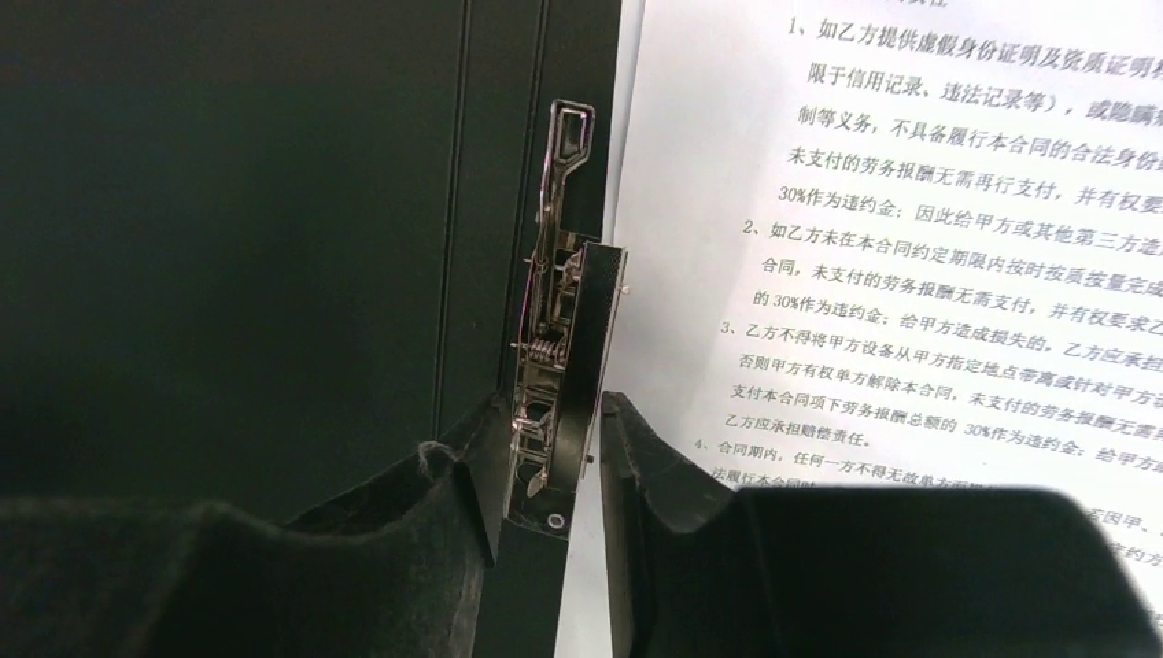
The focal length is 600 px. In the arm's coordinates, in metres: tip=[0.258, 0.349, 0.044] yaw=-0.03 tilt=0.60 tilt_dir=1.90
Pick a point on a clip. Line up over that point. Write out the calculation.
Clip: pixel (575, 263)
Going straight down, the gripper lands at: (569, 377)
Gap right in the picture ≈ 0.002 m
Gap up in the picture ≈ 0.032 m
Picture right, in the arm's axes = (cos(yaw), sin(yaw)) = (cos(-0.03), sin(-0.03)) = (1.000, -0.030)
Picture up, in the arm's axes = (-sin(yaw), cos(yaw)) = (0.030, 1.000)
Move = gap right × picture right + gap up × picture up = 0.002 × (1.000, -0.030) + 0.032 × (0.030, 1.000) = (0.003, 0.032) m
Target = tip + move = (0.258, 0.349) + (0.003, 0.032) = (0.261, 0.381) m
Distance to move = √(0.003² + 0.032²) = 0.032 m
Lined up before the move (within 0.02 m)? 0.032 ≥ 0.02, so no
